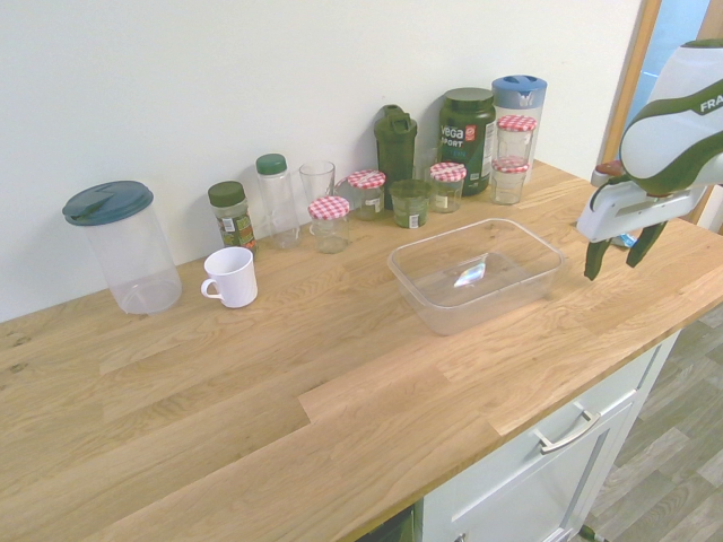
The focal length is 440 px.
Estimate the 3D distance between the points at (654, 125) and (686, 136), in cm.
3.5
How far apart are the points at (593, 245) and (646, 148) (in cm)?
24.1
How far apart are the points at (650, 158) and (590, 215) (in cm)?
16.2
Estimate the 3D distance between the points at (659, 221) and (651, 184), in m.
0.23
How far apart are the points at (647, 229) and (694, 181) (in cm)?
26.0
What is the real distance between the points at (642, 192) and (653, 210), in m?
0.06
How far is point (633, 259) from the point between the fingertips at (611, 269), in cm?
4.2
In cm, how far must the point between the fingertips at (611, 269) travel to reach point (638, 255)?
4.6
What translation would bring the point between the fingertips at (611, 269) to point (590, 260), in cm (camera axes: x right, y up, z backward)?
-5.2, 1.4, 3.1
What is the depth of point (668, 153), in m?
0.45
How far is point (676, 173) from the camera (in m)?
0.45
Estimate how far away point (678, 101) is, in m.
0.44
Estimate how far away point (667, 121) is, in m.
0.45
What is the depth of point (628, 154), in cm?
48.8
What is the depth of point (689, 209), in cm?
66.9
